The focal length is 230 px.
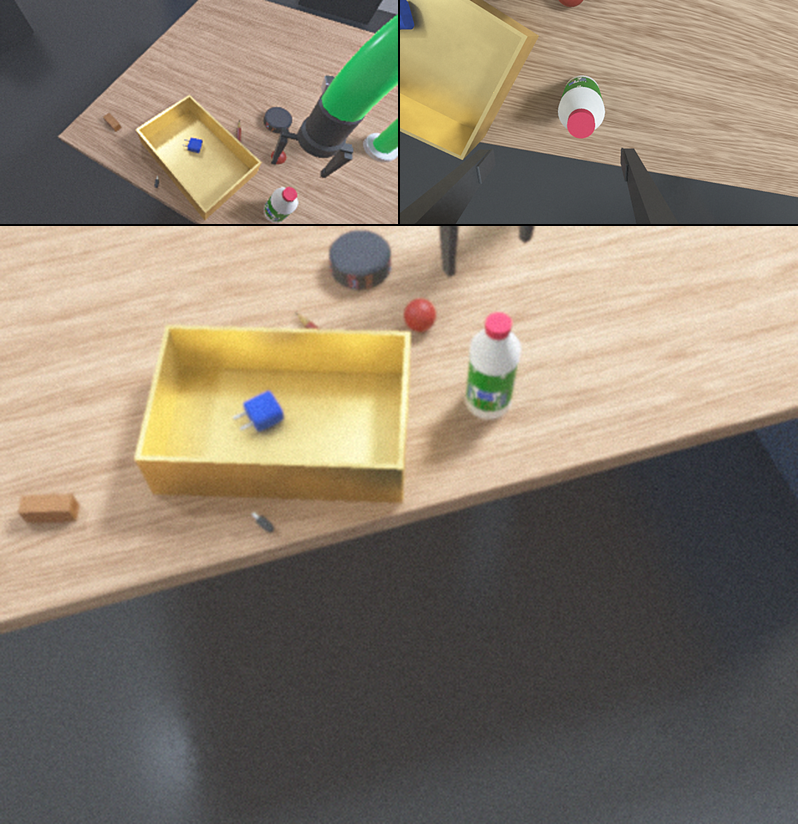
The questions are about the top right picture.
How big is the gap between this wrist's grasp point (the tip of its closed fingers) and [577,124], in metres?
0.092

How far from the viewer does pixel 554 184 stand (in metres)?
1.297

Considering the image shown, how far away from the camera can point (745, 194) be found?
1.405m

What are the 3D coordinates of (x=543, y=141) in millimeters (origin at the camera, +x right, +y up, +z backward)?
(-97, -53, -403)

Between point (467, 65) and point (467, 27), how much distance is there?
0.056 m

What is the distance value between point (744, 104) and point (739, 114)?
19 millimetres

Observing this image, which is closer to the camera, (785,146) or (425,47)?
(425,47)

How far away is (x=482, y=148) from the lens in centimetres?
120.0

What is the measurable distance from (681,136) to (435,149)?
4.149ft

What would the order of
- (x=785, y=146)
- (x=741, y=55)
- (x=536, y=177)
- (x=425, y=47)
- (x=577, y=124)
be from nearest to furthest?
(x=577, y=124) < (x=425, y=47) < (x=741, y=55) < (x=785, y=146) < (x=536, y=177)

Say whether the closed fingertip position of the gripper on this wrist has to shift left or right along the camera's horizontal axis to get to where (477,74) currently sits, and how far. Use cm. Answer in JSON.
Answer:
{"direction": "left", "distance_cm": 16.2}

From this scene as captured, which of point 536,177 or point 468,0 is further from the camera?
point 536,177

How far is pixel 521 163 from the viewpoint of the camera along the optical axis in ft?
4.078

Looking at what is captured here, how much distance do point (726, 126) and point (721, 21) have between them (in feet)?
0.596

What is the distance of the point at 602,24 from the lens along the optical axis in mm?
347

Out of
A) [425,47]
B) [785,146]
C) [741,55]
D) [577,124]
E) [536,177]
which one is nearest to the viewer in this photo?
[577,124]

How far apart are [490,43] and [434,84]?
111mm

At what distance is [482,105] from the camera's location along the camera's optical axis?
0.372 m

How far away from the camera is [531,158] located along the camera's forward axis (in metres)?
1.237

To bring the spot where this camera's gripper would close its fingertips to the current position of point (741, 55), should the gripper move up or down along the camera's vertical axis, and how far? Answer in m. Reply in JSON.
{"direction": "up", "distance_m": 0.121}

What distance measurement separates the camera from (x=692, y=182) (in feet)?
4.432

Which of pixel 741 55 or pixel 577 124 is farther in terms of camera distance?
pixel 741 55

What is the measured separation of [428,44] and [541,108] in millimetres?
186

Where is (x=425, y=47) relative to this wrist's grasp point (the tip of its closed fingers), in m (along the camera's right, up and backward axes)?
(-0.229, 0.124, -0.186)

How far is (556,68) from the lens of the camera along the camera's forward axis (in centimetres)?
36.4

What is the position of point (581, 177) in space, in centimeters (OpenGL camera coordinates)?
(-10.0, -36.5, -129.3)

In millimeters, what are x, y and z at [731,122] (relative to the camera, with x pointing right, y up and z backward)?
(239, -18, -413)
